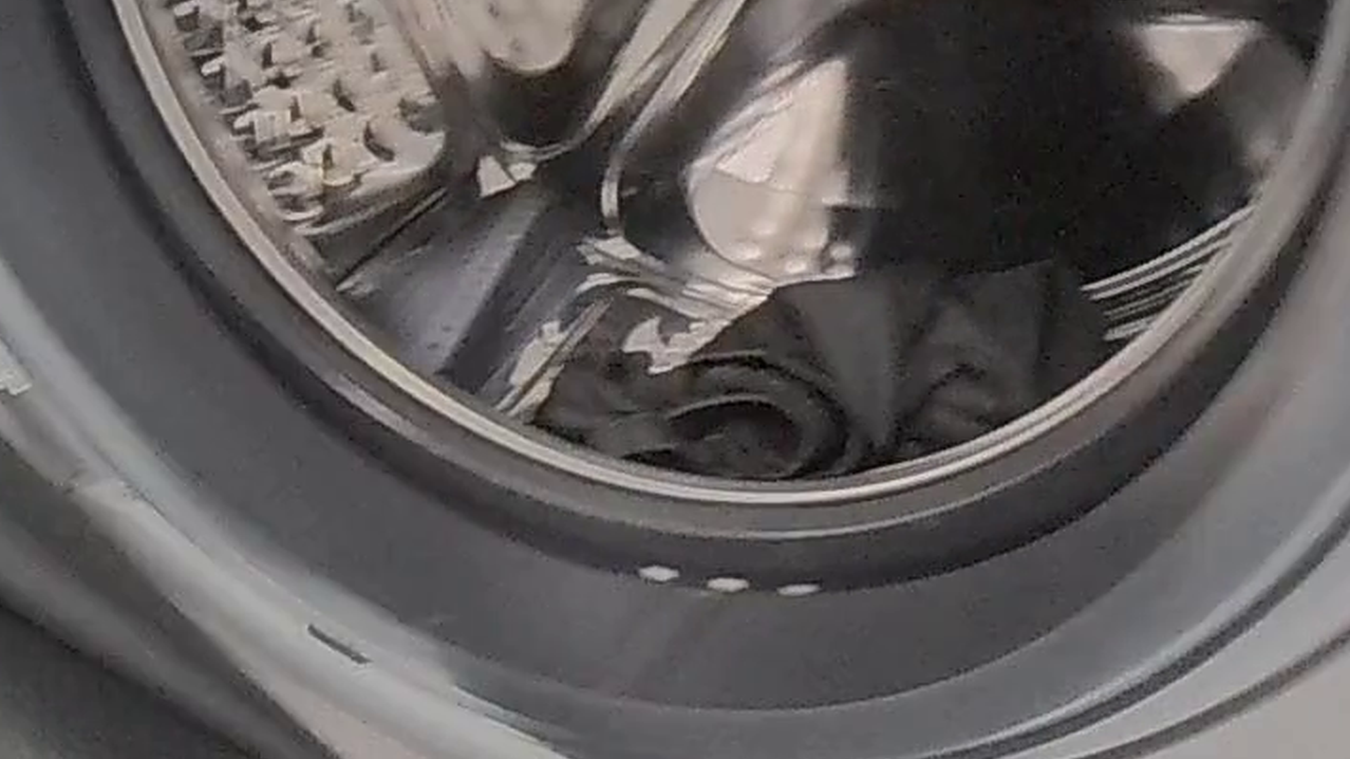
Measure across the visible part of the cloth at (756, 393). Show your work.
Actual size ≈ 18.4 cm
Endpoints: (556, 434), (1100, 325)
Apparent size = √((1100 - 556)² + (434 - 325)²) = 555 px
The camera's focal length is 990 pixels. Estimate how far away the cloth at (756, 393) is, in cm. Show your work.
Distance = focal length × actual size / apparent size = 990 × 18.4 / 555 = 32.8 cm
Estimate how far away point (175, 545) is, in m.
0.269
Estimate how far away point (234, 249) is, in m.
0.273
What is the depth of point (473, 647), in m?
0.232
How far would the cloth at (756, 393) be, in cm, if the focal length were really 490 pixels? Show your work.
Distance = focal length × actual size / apparent size = 490 × 18.4 / 555 = 16.2 cm
